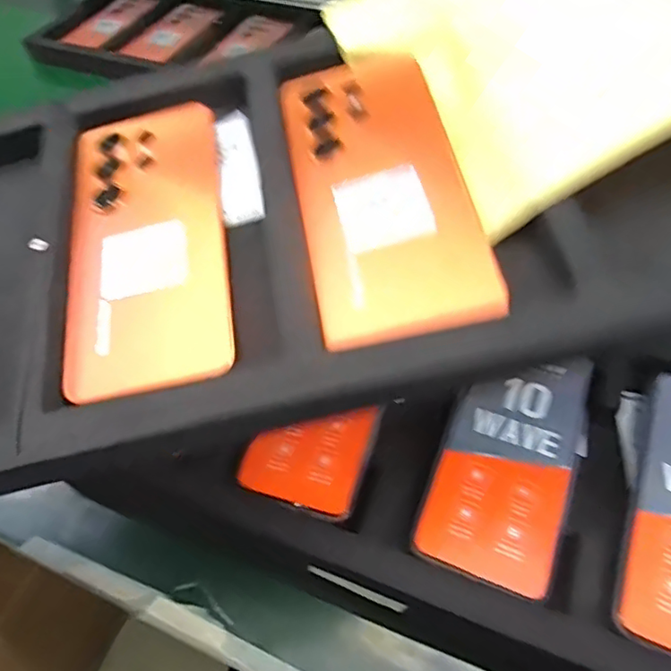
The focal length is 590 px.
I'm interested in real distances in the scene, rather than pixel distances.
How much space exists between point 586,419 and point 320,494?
0.594ft

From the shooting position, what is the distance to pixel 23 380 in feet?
0.821

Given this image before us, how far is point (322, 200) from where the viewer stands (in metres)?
0.281

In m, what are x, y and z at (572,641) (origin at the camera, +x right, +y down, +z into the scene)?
(0.119, 0.155, 0.312)

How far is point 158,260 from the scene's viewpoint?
11.08 inches

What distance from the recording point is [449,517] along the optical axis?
360 millimetres

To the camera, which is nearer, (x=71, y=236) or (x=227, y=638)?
(x=71, y=236)

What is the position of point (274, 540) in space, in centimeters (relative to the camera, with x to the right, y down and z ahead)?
(-3.9, 12.9, 37.8)

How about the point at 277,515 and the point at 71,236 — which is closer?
the point at 71,236

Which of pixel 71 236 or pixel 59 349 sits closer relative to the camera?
pixel 59 349

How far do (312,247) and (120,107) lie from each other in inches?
6.22

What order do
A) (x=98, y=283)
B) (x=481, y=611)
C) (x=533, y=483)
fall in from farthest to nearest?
(x=533, y=483) → (x=481, y=611) → (x=98, y=283)

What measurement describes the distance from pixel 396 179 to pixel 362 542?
21.3 centimetres

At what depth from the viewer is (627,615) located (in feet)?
1.077

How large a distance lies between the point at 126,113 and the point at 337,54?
12.5 centimetres

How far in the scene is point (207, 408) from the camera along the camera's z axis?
23.1 centimetres

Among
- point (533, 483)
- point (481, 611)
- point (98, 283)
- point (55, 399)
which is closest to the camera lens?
point (55, 399)

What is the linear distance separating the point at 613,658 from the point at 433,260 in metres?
0.225

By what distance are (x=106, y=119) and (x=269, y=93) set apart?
0.320 feet

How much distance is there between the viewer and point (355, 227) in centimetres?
27.0

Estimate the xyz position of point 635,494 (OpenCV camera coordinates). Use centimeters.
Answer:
(17.9, 9.5, 36.4)

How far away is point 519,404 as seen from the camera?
398 millimetres

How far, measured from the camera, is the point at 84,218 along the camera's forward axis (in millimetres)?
297
